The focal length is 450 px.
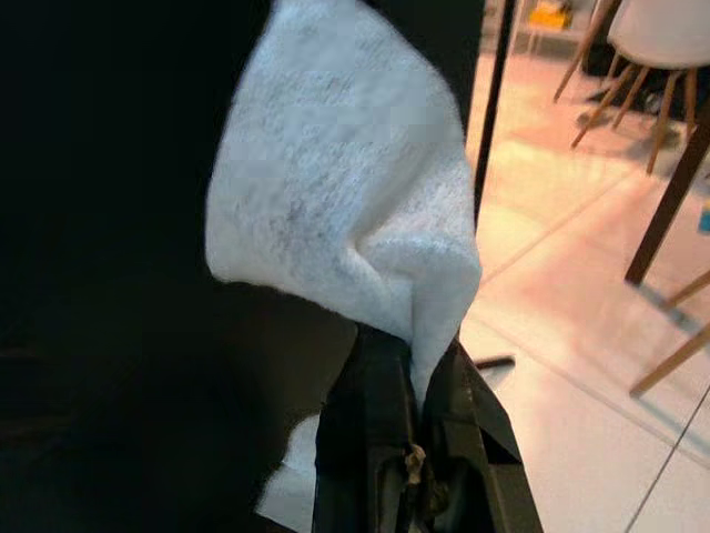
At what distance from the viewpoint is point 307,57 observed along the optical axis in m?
0.073

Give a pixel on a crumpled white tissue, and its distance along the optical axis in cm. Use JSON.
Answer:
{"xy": [343, 189], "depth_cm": 7.0}

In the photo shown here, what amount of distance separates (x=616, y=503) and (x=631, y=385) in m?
0.258

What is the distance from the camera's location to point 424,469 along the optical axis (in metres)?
0.065

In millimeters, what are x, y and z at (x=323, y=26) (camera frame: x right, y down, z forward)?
(-5, -38, 72)

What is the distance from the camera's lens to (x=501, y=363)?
947mm

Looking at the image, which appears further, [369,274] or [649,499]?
[649,499]

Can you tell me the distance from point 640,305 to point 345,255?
1238 millimetres

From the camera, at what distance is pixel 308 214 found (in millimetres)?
71

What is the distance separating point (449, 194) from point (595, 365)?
1041mm

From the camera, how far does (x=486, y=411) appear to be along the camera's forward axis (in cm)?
6.9

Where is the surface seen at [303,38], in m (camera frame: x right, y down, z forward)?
(-0.009, -0.037, 0.073)

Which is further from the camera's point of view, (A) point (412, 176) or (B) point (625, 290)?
(B) point (625, 290)

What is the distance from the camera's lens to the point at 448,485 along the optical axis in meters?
0.062

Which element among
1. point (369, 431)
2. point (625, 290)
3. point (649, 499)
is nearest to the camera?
point (369, 431)

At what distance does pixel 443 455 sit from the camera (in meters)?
0.063

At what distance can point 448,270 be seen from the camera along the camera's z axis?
71 mm

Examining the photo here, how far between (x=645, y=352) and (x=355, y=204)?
1.134 metres
